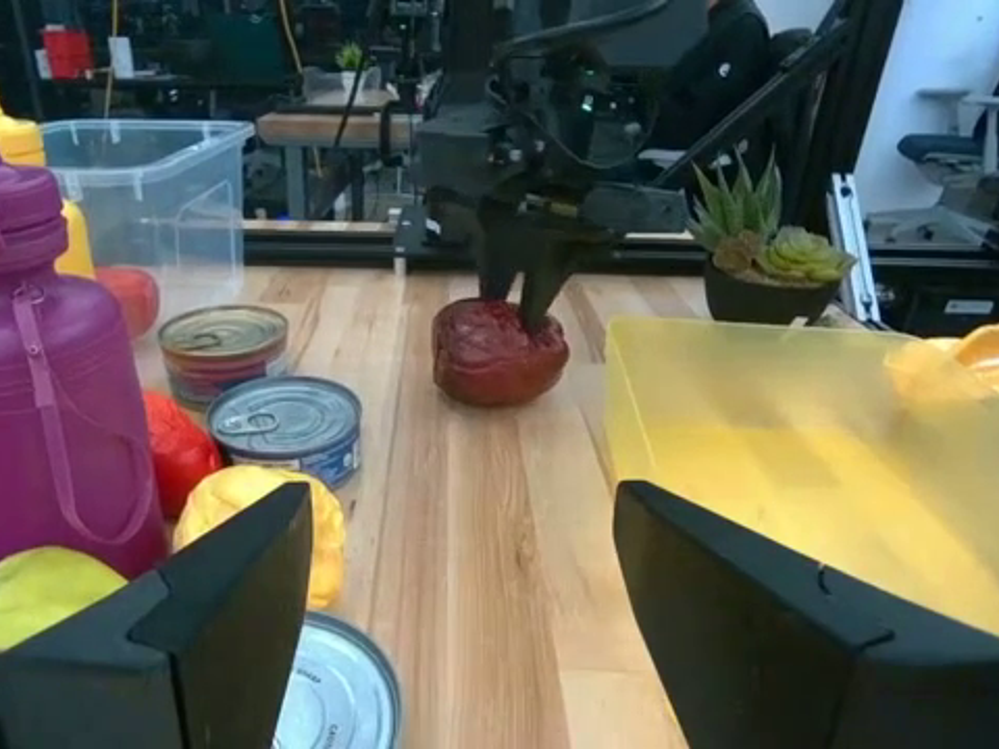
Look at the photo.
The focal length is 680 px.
In this gripper-camera view, which is closer to the fingertips: the yellow squeeze bottle @ 15,134 or the container @ 282,423?
A: the yellow squeeze bottle
B: the container
B
The purple bottle @ 15,346 is fixed in place; which horizontal direction should the container @ 282,423 be shifted to reach it?
A: left
B: right
A
What depth direction, closer to the camera or farther from it, takes the purple bottle @ 15,346 to the yellow squeeze bottle @ 15,134?
A: closer
B: farther
B
